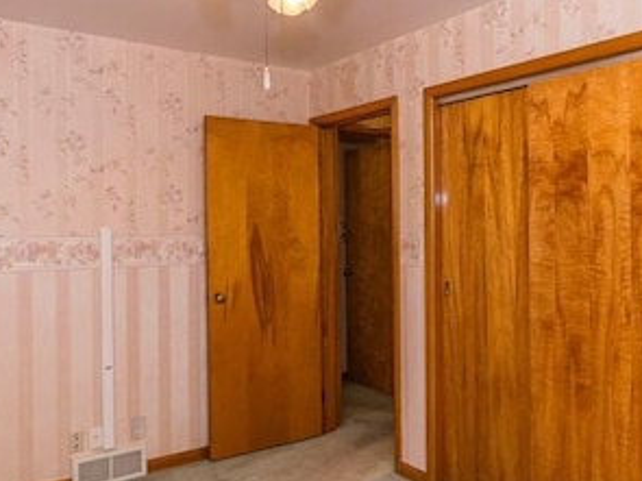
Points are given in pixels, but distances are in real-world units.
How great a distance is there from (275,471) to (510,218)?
1838 millimetres

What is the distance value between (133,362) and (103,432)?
0.38 m

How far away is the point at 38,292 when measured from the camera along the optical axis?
319cm

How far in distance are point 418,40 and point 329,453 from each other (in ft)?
7.72

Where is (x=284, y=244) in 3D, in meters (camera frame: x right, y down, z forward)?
(-0.21, 0.03, 3.79)

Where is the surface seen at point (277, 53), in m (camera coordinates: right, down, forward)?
(-0.24, -1.08, 3.62)

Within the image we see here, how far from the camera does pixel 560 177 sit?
8.07 feet

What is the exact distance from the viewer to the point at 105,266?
3301 millimetres

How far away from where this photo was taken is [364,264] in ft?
17.5

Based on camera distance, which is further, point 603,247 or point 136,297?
point 136,297

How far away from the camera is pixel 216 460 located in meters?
3.58

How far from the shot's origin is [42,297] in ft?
10.5

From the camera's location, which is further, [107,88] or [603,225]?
[107,88]

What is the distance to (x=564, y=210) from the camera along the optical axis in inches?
96.3

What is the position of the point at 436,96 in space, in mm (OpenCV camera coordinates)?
(577, -711, 3066)

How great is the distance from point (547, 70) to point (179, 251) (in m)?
2.16

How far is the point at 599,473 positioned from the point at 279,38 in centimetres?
254

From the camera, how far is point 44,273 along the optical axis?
3.20 metres

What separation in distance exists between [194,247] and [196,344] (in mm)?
563

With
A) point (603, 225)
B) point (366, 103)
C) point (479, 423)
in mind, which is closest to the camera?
point (603, 225)

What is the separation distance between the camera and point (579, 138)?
237cm

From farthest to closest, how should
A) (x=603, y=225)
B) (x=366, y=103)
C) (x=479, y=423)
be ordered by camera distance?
(x=366, y=103) > (x=479, y=423) > (x=603, y=225)

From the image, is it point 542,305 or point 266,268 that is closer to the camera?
point 542,305
